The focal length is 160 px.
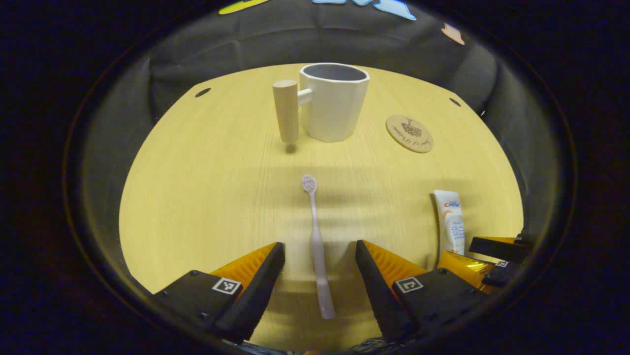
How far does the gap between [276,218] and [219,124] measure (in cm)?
22.9

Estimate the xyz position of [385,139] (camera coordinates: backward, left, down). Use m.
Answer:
(-0.226, -0.111, -0.072)

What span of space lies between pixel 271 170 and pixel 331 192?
0.268ft

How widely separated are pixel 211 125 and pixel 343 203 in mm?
282

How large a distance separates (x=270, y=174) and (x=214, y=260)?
0.145 metres

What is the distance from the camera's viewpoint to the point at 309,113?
0.184m

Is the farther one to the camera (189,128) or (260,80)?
(260,80)

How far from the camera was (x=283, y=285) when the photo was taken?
13.1 centimetres

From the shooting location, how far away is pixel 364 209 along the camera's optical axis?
0.173 metres

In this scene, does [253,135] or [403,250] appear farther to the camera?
[253,135]

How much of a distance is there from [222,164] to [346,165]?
17.5 cm

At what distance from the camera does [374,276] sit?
0.083m

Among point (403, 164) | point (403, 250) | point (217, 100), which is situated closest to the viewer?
point (403, 250)

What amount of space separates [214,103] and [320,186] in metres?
0.341

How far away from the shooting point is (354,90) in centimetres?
14.1

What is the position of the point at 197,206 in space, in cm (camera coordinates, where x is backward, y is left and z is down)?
(-16.8, 16.2, 4.2)

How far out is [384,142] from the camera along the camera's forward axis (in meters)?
0.223

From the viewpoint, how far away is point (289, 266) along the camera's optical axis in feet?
0.465

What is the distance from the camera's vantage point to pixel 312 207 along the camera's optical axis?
0.561ft

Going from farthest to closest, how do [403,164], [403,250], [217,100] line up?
[217,100] > [403,164] > [403,250]

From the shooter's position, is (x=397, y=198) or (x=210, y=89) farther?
(x=210, y=89)

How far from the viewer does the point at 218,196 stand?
0.176m

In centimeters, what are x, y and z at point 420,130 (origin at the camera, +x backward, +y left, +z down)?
(-23.7, -19.9, -10.4)
